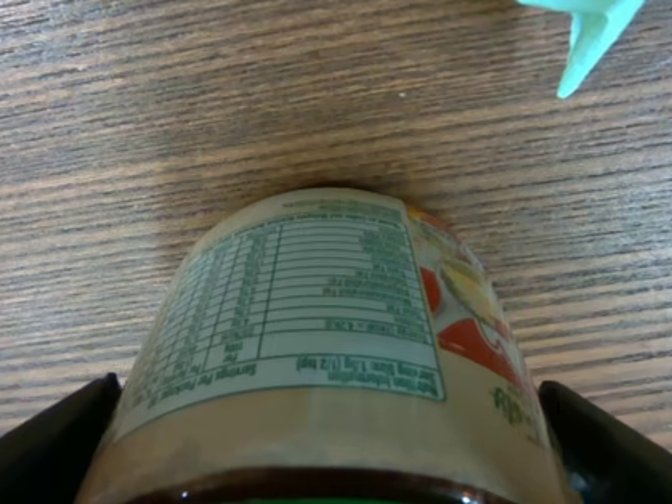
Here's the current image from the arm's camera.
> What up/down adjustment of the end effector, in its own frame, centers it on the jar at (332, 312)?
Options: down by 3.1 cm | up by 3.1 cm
up by 3.1 cm
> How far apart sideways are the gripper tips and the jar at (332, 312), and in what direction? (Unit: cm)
Right by 0.1 cm.
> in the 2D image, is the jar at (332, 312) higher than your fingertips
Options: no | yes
yes
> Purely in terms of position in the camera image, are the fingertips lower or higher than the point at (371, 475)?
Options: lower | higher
higher
